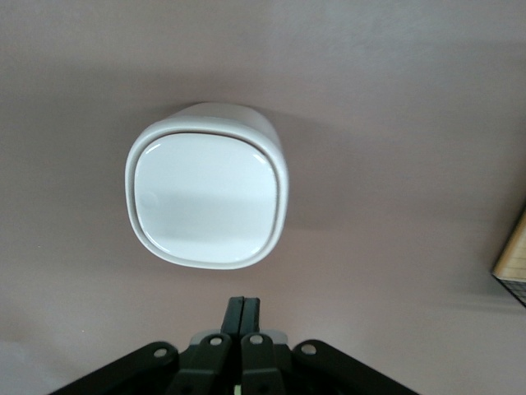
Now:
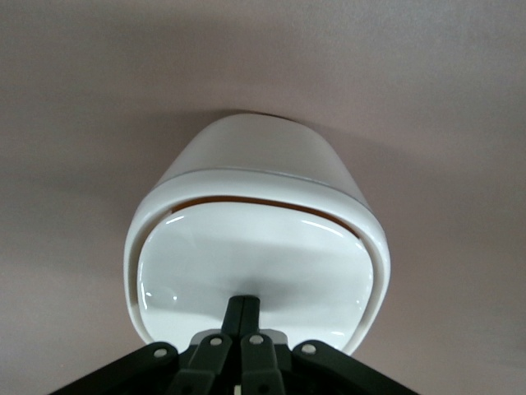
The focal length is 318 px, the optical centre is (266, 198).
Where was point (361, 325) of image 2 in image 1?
[274, 218]
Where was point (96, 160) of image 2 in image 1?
[107, 147]
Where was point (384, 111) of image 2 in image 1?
[303, 96]
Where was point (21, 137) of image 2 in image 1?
[56, 134]
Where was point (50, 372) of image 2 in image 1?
[75, 336]
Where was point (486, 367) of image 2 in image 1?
[433, 309]
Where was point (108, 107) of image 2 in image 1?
[114, 108]
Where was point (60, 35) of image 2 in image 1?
[83, 62]
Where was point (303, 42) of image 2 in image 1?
[241, 54]
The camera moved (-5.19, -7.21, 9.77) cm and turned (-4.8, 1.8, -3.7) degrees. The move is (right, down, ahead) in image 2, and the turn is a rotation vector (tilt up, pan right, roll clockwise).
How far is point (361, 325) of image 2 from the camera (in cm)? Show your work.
Match in image 1: (274, 218)
Lens distortion: small
Without the rotation = (274, 218) rotated by (4.8, -1.8, 3.7) degrees = (264, 191)
Parallax in y = 191 − 325 = -134 px
Pixels from centre = 191 − 198 = -7 px
Depth = (focal length × move down − pixels from centre × move ahead) / parallax = (318 × (-7.21) − (-7) × 9.77) / (-134) = (-2292.78 − (-68.39)) / (-134) = -2224.39 / (-134) = 16.6 cm
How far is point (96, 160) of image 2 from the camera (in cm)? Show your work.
Match in image 1: (107, 147)
Lens distortion: small
Without the rotation = (107, 147) rotated by (4.8, -1.8, 3.7) degrees = (96, 107)
Parallax in y = 107 − 160 = -53 px
Pixels from centre = 107 − 198 = -91 px
Depth = (focal length × move down − pixels from centre × move ahead) / parallax = (318 × (-7.21) − (-91) × 9.77) / (-53) = (-2292.78 − (-889.07)) / (-53) = -1403.71 / (-53) = 26.5 cm
